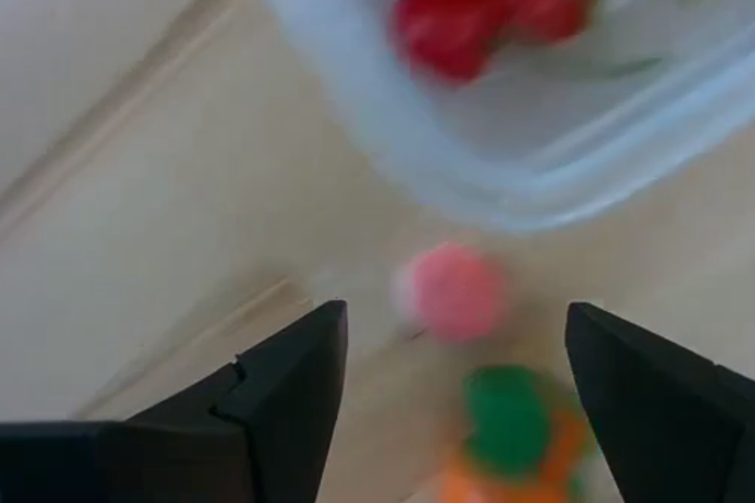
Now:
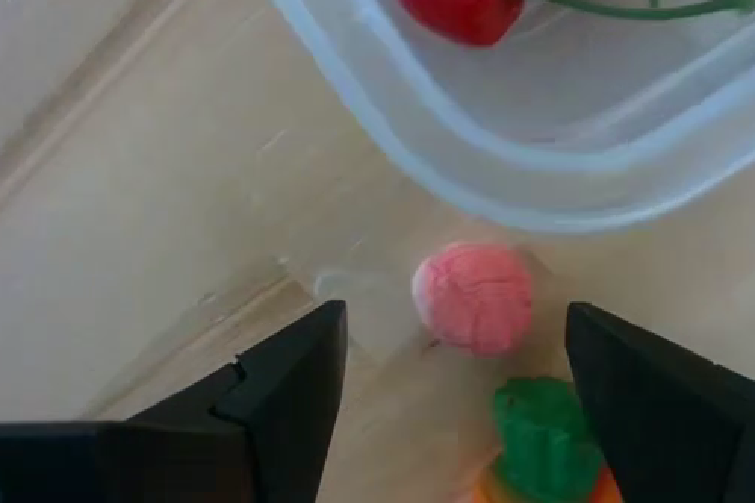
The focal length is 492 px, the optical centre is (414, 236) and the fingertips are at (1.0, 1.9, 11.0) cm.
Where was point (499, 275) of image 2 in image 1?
[473, 273]
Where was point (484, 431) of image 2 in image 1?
[459, 412]
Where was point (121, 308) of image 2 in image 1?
[132, 304]
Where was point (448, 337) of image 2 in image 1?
[429, 328]
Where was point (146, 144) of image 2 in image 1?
[164, 159]
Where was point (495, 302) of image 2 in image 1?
[470, 298]
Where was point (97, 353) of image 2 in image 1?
[108, 346]
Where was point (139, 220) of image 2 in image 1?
[154, 225]
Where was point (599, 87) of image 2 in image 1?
[557, 121]
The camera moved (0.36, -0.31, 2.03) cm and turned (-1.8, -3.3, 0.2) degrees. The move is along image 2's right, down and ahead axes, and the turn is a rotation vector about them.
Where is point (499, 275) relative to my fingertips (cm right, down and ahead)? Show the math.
Same point in image 1: (473, 273)
Lens distortion: small
With the camera's turn undone = (473, 273) rotated by (1.8, 3.3, -0.2) degrees = (502, 257)
Parallax in y = 257 − 275 = -18 px
Pixels from centre = 257 − 236 = 21 px
Depth = (focal length × move down − pixels from centre × move ahead) ÷ parallax = (492 × (-0.31) − 21 × 2.03) ÷ (-18) = (-152.52 − 42.63) ÷ (-18) = -195.15 ÷ (-18) = 10.8 cm
Right of the camera = (x − centre x) × depth ÷ focal length = (499 − 414) × 10.8 ÷ 492 = 1.9 cm
Down from the camera = (y − centre y) × depth ÷ focal length = (275 − 236) × 10.8 ÷ 492 = 0.9 cm
Offset = (right, down, depth) − fingertips = (1.9, 0.9, 10.8) − (1.0, 1.9, 11.0) = (0.9, -1.0, -0.2) cm
Would the fingertips close on that exact spot? yes
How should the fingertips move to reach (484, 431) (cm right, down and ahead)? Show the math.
Same point in image 1: (459, 412)
Lens distortion: small
With the camera's turn undone = (459, 412) rotated by (1.8, 3.3, -0.2) degrees = (488, 396)
Parallax in y = 396 − 431 = -35 px
Pixels from centre = 396 − 236 = 160 px
Depth = (focal length × move down − pixels from centre × move ahead) ÷ parallax = (492 × (-0.31) − 160 × 2.03) ÷ (-35) = (-152.52 − 324.8) ÷ (-35) = -477.32 ÷ (-35) = 13.6 cm
Right of the camera = (x − centre x) × depth ÷ focal length = (484 − 414) × 13.6 ÷ 492 = 1.9 cm
Down from the camera = (y − centre y) × depth ÷ focal length = (431 − 236) × 13.6 ÷ 492 = 5.4 cm
Offset = (right, down, depth) − fingertips = (1.9, 5.4, 13.6) − (1.0, 1.9, 11.0) = (0.9, 3.5, 2.6) cm
Would the fingertips close on that exact spot? no
